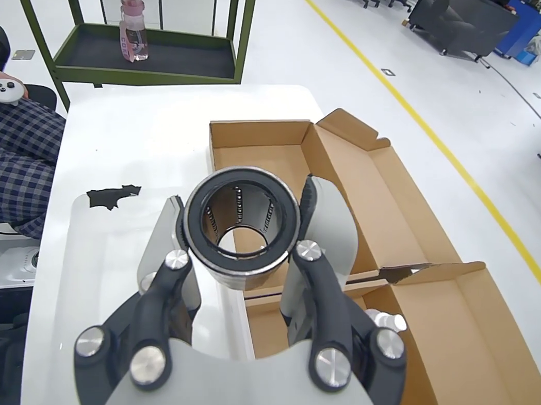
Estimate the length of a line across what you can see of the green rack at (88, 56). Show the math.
True span ≈ 64.9 cm
Opposite edges: (28, 21), (251, 21)
Apparent span = 251 − 28 = 223 px
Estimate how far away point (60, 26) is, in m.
1.765
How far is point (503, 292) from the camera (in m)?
1.107
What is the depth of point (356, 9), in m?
3.034
